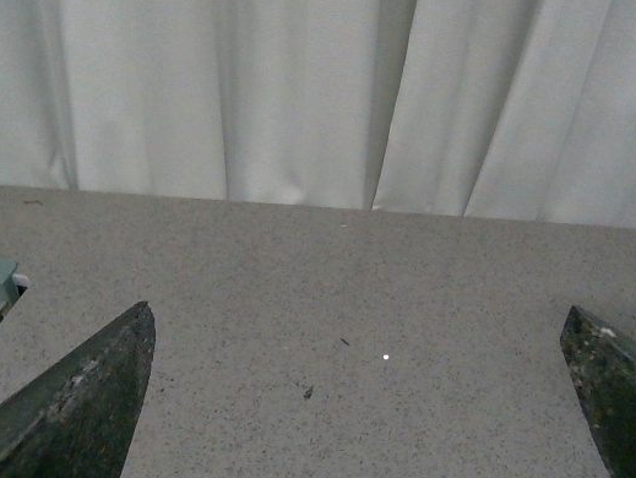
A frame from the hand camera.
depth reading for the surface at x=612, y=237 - 0.67 m.
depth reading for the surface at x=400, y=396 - 0.42 m.
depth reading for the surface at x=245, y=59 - 0.58 m.
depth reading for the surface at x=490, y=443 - 0.39 m.
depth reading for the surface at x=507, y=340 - 0.49 m.
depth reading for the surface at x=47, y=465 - 0.07 m.
